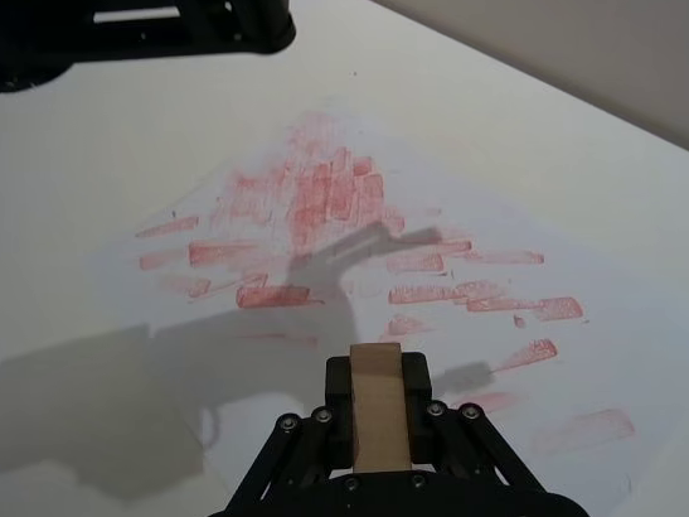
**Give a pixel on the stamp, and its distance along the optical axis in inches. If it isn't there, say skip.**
(377,412), 5.9 inches

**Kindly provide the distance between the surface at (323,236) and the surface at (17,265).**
7.7 inches

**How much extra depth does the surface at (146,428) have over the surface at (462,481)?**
5.3 inches

